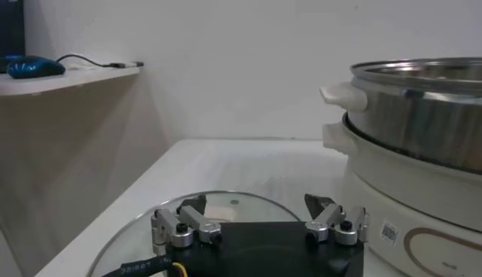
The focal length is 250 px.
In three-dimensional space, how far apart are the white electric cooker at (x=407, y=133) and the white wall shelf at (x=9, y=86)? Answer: About 52.9 cm, straight-line.
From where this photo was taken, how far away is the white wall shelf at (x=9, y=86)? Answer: Roughly 36.7 cm.
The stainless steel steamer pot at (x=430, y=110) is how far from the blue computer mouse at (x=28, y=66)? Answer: About 58.7 cm.
